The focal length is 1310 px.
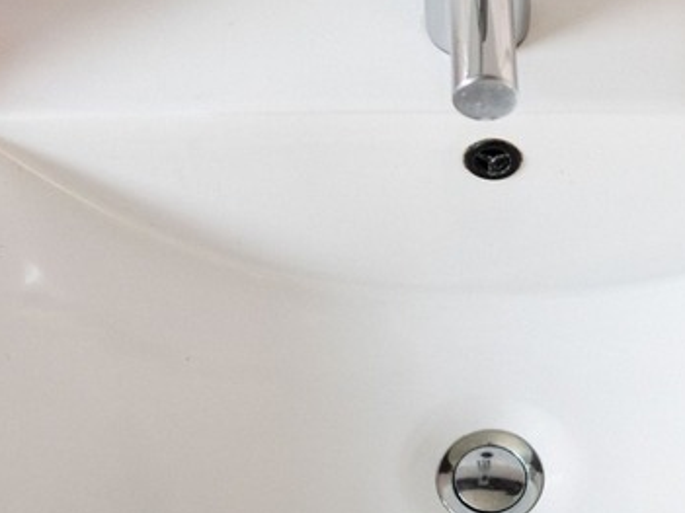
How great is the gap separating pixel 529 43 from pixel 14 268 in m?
0.31

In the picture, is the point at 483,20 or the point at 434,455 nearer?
the point at 483,20

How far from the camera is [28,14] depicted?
2.62ft

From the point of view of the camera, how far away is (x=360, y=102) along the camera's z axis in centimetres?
72

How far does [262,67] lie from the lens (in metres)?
0.74

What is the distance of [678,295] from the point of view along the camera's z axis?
73cm

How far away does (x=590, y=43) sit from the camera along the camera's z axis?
0.73 meters

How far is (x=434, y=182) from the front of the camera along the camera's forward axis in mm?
726

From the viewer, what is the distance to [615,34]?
74 cm

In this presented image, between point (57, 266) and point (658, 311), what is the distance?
33 centimetres

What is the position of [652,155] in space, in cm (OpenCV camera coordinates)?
(17, -6, 70)

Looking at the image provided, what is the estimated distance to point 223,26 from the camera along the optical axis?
0.77 metres

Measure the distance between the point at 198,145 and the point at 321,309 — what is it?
0.12 meters

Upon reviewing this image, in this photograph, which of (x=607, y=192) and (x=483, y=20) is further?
(x=607, y=192)

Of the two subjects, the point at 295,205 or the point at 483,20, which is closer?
the point at 483,20

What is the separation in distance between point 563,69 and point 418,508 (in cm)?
25

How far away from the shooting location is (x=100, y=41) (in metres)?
0.77

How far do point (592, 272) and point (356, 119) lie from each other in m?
0.16

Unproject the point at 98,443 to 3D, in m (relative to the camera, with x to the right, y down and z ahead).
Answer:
(-0.12, 0.10, 0.69)

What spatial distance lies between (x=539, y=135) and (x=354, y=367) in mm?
170

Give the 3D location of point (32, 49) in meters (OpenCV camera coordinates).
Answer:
(-0.18, -0.12, 0.77)
